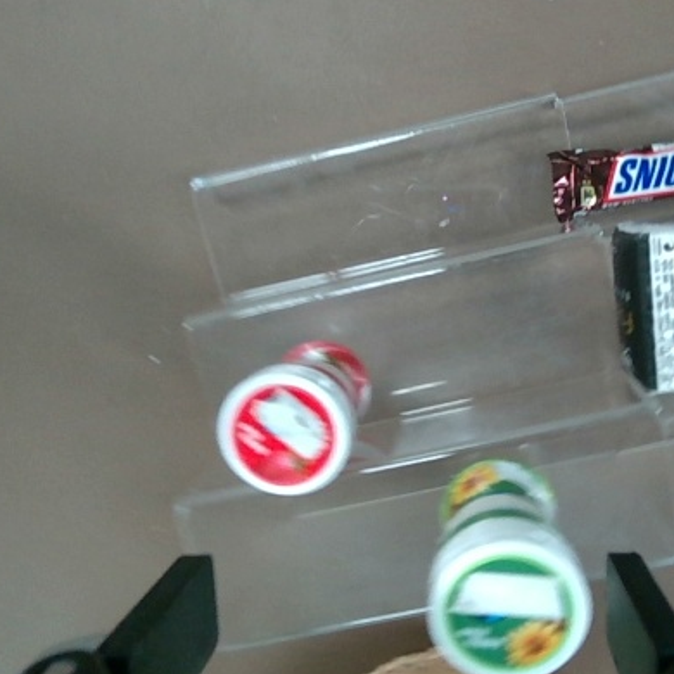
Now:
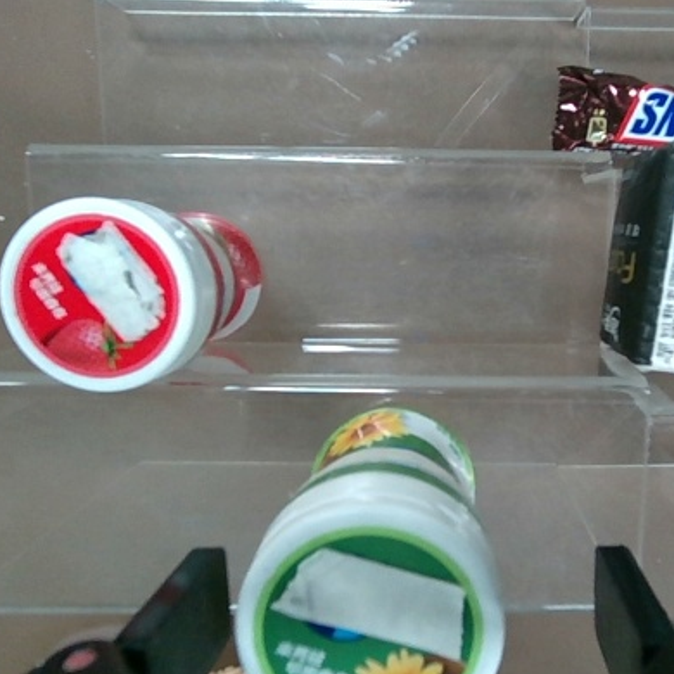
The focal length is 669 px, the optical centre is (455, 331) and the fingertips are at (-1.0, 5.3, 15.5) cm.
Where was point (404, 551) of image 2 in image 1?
[518, 565]
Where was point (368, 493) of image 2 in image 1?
[490, 534]
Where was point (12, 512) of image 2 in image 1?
[250, 577]
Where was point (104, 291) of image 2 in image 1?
[286, 431]
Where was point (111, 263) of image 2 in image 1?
[287, 413]
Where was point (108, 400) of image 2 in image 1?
[303, 495]
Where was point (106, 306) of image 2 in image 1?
[290, 441]
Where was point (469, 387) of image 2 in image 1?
[534, 434]
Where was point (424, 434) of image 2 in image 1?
[511, 477]
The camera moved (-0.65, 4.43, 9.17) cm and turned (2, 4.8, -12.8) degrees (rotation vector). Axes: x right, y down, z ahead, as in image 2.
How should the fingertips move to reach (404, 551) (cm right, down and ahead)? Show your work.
In image 1: (518, 565)
Lens distortion: small
Corrected for the turn = (518, 565) rotated by (-2, -4.8, 12.8) degrees = (406, 593)
Disparity in y = 593 − 551 = 42 px
Pixels from centre = 593 − 331 = 262 px
Depth = (focal length × move down − pixels from centre × move ahead) / disparity = (669 × 4.43 − 262 × 9.17) / 42 = (2963.67 − 2402.54) / 42 = 561.13 / 42 = 13.4 cm
Right of the camera = (x − centre x) × depth / focal length = (404 − 455) × 13.4 / 669 = -1.0 cm
Down from the camera = (y − centre y) × depth / focal length = (551 − 331) × 13.4 / 669 = 4.4 cm
From the fingertips = (right, down, depth) − fingertips = (-1.0, 4.4, 13.4) − (-1.0, 5.3, 15.5) = (0.0, -0.9, -2.1) cm
Between the fingers? maybe
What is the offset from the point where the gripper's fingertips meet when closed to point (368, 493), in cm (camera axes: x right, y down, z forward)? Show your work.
In image 1: (490, 534)
Lens distortion: small
Corrected for the turn = (490, 534) rotated by (-2, -4.8, 12.8) degrees = (385, 557)
Disparity in y = 557 − 493 = 64 px
Pixels from centre = 557 − 331 = 226 px
Depth = (focal length × move down − pixels from centre × move ahead) / disparity = (669 × 4.43 − 226 × 9.17) / 64 = (2963.67 − 2072.42) / 64 = 891.25 / 64 = 13.9 cm
Right of the camera = (x − centre x) × depth / focal length = (368 − 455) × 13.9 / 669 = -1.8 cm
Down from the camera = (y − centre y) × depth / focal length = (493 − 331) × 13.9 / 669 = 3.4 cm
From the fingertips = (right, down, depth) − fingertips = (-1.8, 3.4, 13.9) − (-1.0, 5.3, 15.5) = (-0.8, -1.9, -1.6) cm
Between the fingers? no
